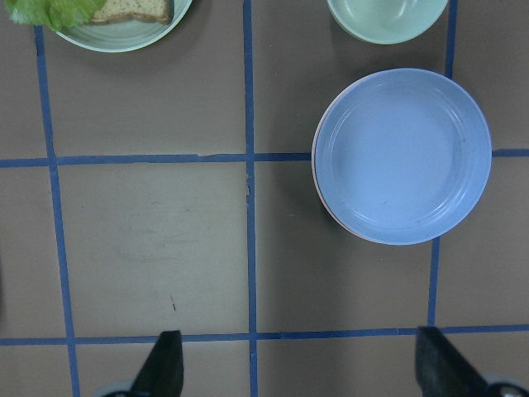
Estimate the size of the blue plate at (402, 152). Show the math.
Real size ≈ 20.9 cm
Edge pixels: (312, 156), (491, 156)
Size in the image = 491 - 312 = 179 px
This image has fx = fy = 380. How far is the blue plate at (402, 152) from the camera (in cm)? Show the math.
Distance from the camera = focal length * real size / size in the image = 380 * 20.9 / 179 = 44.4 cm
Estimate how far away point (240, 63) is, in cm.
45.7
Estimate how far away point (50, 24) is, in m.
0.408
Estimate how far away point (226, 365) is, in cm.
52.4
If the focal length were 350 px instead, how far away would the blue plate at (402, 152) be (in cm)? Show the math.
Distance from the camera = focal length * real size / size in the image = 350 * 20.9 / 179 = 40.9 cm
